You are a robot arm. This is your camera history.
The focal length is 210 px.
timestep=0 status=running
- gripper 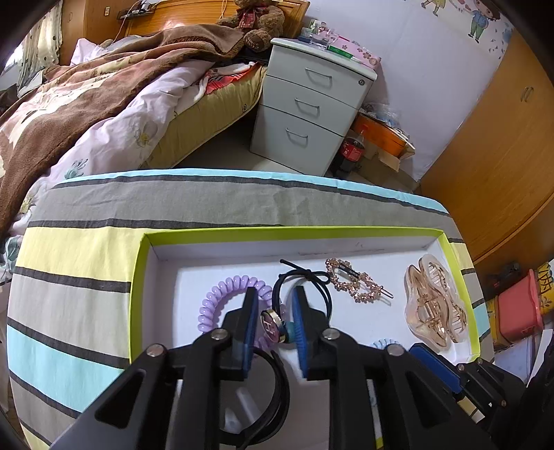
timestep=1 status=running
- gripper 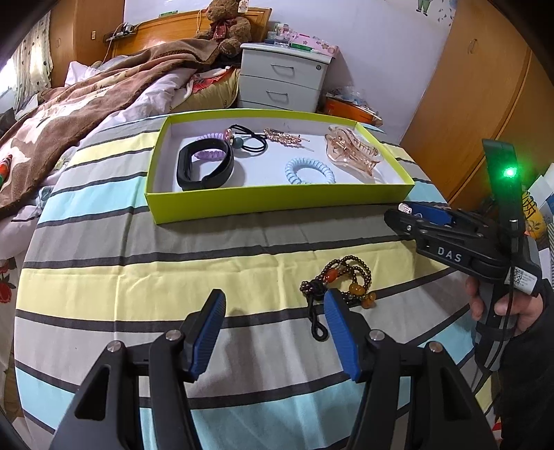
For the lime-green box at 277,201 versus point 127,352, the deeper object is the lime-green box at 277,201.
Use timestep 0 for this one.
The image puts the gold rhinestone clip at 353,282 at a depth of 6.1 inches.
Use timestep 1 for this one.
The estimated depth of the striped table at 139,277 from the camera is 5.1 inches.
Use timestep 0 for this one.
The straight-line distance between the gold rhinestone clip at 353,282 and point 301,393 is 3.6 inches.
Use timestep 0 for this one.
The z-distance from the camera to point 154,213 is 5.9 inches.
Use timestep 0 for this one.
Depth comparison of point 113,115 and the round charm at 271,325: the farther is point 113,115.
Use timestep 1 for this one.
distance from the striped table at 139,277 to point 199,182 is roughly 3.5 inches
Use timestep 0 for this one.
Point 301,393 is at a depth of 4.2 inches.
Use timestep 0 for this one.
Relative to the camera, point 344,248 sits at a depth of 6.4 inches.
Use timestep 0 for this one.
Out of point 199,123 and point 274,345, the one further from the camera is point 199,123.
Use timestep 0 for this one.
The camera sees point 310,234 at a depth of 5.5 inches.
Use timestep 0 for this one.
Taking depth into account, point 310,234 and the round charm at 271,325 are 2.5 inches apart.
